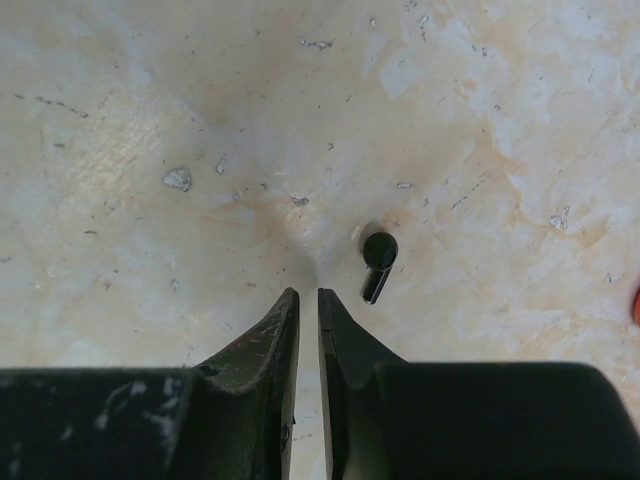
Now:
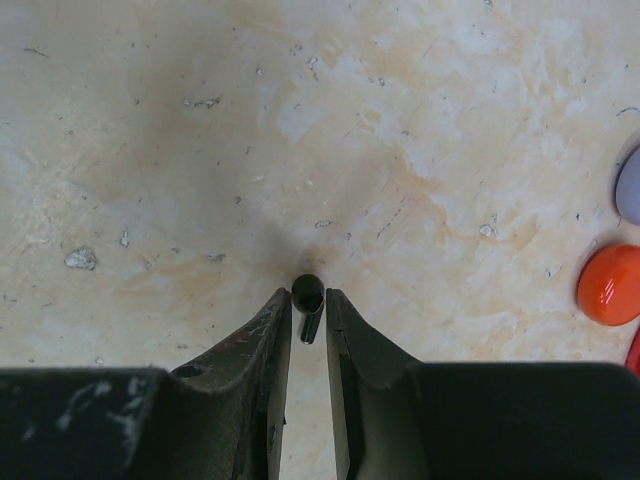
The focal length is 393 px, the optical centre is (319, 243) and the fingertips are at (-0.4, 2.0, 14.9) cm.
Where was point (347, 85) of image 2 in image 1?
[451, 49]
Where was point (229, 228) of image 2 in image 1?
[317, 173]
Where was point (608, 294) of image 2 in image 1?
out of view
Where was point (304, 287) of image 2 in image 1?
[378, 244]
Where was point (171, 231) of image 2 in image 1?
[264, 166]
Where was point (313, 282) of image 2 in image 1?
[388, 240]
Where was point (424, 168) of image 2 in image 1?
[508, 146]
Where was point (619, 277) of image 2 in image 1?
out of view
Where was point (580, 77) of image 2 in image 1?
out of view
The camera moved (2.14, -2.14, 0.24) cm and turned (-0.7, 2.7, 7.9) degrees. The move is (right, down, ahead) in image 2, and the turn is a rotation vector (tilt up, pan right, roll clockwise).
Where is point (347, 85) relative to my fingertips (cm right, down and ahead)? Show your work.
Same point in image 1: (451, 49)
Lens distortion: small
With the camera's turn undone = (451, 49) rotated by (0.7, -2.7, -7.9) degrees = (404, 31)
Disparity in x = 404 - 347 = 57 px
Pixels from centre = 404 - 319 = 85 px
Depth = (focal length * move right - pixels from centre * move ahead) / disparity = (393 * 2.14 - 85 * 0.24) / 57 = (841.02 - 20.4) / 57 = 820.62 / 57 = 14.4 cm
Right of the camera = (x - centre x) * depth / focal length = (347 - 319) * 14.4 / 393 = 1.0 cm
Down from the camera = (y - centre y) * depth / focal length = (85 - 243) * 14.4 / 393 = -5.8 cm
Offset = (right, down, depth) - fingertips = (1.0, -5.8, 14.4) - (-0.4, 2.0, 14.9) = (1.4, -7.8, -0.5) cm
Is that point where the fingertips would close? no
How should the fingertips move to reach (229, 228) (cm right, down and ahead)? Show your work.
Same point in image 1: (317, 173)
Lens distortion: small
With the camera's turn undone = (317, 173) rotated by (0.7, -2.7, -7.9) degrees = (289, 170)
Disparity in x = 289 - 229 = 60 px
Pixels from centre = 289 - 319 = -30 px
Depth = (focal length * move right - pixels from centre * move ahead) / disparity = (393 * 2.14 - (-30) * 0.24) / 60 = (841.02 - (-7.2)) / 60 = 848.22 / 60 = 14.1 cm
Right of the camera = (x - centre x) * depth / focal length = (229 - 319) * 14.1 / 393 = -3.2 cm
Down from the camera = (y - centre y) * depth / focal length = (228 - 243) * 14.1 / 393 = -0.5 cm
Offset = (right, down, depth) - fingertips = (-3.2, -0.5, 14.1) - (-0.4, 2.0, 14.9) = (-2.8, -2.5, -0.8) cm
Is that point where the fingertips would close? no
